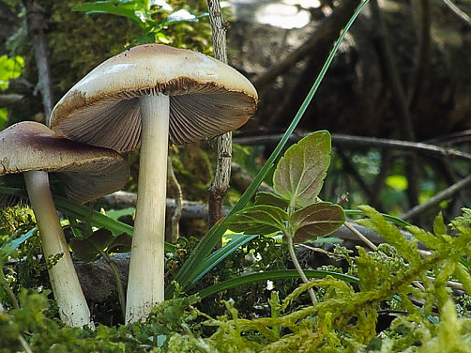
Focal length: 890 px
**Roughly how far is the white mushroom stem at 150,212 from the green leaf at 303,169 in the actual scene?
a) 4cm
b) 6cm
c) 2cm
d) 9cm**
b) 6cm

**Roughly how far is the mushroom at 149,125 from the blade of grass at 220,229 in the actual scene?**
5cm.

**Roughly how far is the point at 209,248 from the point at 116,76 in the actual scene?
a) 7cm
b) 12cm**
a) 7cm

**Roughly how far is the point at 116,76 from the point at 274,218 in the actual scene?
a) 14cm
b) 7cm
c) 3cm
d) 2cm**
b) 7cm

